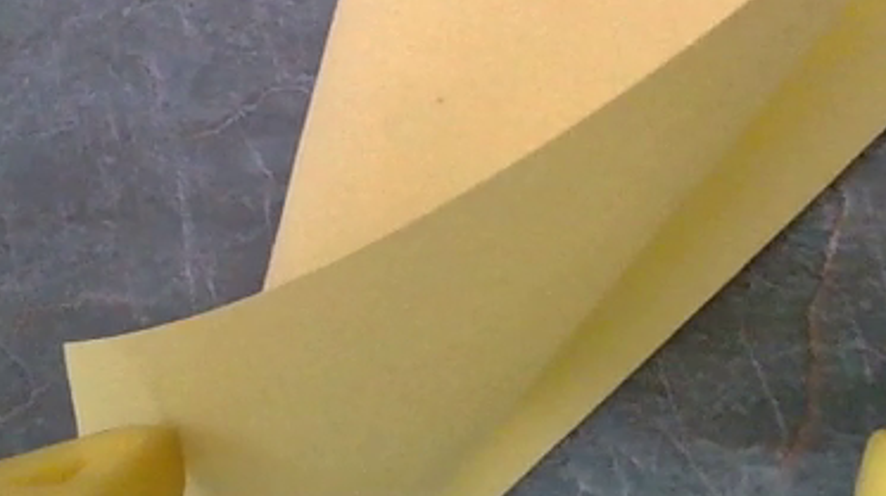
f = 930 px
Calculate the end-effector-frame translation, excluding approach, that aligns the gripper with the paper at pixel (625,24).
1) 11mm to the right, 37mm down 2) 11mm to the right, 37mm up
-> 2
How far does the hand need to go straight ahead to be even with the paper at pixel (625,24) in millimeters?
-> 30mm
